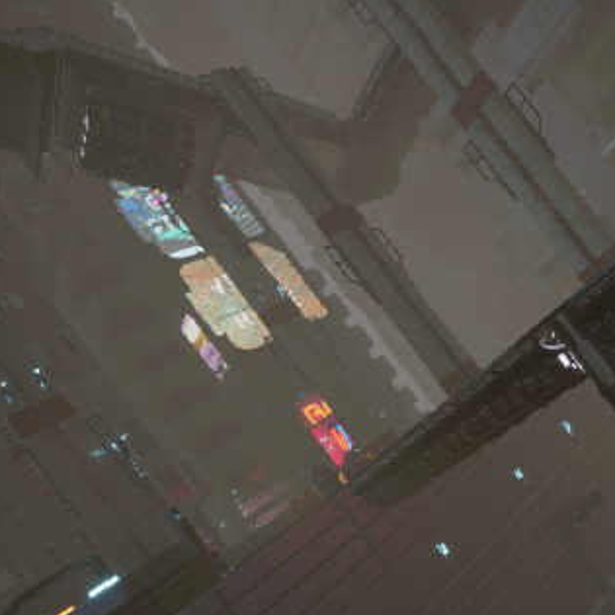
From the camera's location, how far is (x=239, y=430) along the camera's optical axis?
40561mm

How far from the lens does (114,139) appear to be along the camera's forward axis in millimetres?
31088

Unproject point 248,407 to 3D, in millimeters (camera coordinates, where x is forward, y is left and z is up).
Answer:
(39426, 3384, -6348)

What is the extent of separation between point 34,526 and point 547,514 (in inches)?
962

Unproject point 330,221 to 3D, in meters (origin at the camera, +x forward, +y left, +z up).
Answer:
(29.15, -1.28, 3.53)

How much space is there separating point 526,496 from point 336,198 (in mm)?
16918

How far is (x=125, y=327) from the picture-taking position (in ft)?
138

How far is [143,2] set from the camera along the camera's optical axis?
81194 mm

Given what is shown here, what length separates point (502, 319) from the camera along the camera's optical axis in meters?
60.8

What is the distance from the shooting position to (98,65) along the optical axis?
30661mm

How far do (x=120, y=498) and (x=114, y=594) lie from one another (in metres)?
5.76

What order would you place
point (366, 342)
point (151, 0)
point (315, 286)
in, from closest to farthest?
point (315, 286)
point (366, 342)
point (151, 0)

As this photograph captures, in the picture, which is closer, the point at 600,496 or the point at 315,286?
the point at 600,496

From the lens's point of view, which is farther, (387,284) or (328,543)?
(387,284)

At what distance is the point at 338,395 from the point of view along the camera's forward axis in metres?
33.2

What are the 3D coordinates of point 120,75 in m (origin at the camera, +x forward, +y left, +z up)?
(31.07, 7.41, 9.31)

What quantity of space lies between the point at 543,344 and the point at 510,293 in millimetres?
44322

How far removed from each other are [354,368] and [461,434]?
22.9 meters

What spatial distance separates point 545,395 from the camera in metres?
17.2

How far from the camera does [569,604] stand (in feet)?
85.1

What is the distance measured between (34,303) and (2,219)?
261 inches

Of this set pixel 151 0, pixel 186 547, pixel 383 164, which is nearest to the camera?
pixel 186 547

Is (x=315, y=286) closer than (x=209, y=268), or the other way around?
(x=209, y=268)
